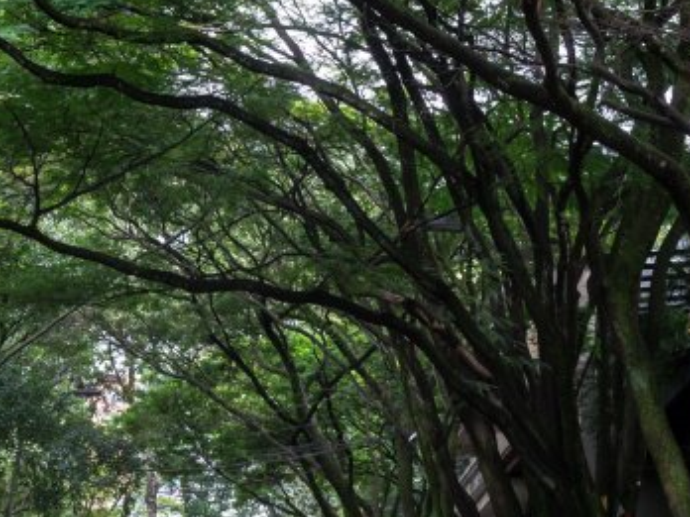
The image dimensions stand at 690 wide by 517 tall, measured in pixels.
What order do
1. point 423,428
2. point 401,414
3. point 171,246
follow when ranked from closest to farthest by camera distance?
1. point 171,246
2. point 423,428
3. point 401,414

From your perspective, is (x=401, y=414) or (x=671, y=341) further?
(x=401, y=414)

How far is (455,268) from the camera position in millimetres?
22992

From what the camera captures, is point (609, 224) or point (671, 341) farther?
point (671, 341)

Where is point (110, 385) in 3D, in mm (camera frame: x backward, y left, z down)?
(-37614, 5496, 2972)

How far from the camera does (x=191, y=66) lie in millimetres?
15435

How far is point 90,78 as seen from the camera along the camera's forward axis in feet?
43.9

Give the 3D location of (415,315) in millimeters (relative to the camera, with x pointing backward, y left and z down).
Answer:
(-17505, -748, 618)

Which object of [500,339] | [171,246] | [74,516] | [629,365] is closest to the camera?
[629,365]

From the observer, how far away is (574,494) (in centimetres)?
1694

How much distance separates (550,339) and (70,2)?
21.6 feet

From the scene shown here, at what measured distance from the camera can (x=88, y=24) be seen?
12.9m

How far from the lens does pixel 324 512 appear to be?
3604 cm

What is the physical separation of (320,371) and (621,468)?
42.3 ft

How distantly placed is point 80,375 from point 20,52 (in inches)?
838

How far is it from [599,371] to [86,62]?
300 inches

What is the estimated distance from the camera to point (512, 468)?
116 ft

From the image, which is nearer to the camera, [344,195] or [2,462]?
[344,195]

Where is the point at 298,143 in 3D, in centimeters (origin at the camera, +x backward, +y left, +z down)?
(-1569, 45, -111)

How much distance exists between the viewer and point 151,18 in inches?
539

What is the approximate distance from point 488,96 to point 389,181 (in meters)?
1.40

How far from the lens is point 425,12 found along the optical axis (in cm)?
1393

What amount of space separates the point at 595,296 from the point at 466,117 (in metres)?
2.37
